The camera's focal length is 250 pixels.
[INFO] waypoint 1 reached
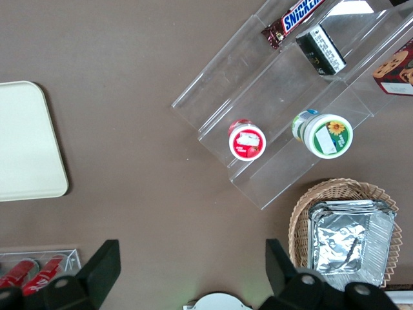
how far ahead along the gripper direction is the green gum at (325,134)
154 mm

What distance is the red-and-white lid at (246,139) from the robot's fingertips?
236 mm

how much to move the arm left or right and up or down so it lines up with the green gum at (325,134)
right by 149 mm, up by 59 mm

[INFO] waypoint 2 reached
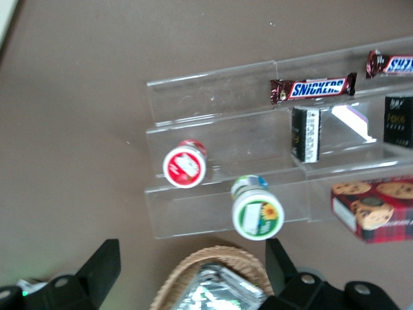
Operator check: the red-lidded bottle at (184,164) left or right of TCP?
left

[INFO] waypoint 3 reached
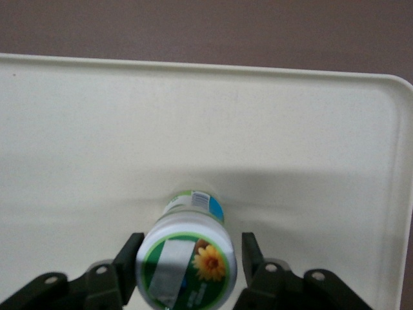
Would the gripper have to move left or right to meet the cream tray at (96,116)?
left

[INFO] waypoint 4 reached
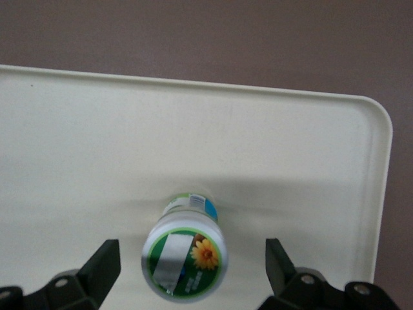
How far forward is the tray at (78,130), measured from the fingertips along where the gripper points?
78 mm

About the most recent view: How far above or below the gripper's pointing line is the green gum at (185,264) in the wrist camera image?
down by 11 mm

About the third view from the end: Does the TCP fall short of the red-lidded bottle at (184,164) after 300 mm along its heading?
no

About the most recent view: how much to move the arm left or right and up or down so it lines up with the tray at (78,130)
left by 110 mm, up by 67 mm

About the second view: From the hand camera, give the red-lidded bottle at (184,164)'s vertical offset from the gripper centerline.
up by 19 mm

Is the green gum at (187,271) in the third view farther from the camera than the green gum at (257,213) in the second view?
no

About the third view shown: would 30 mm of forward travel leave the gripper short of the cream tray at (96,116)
yes

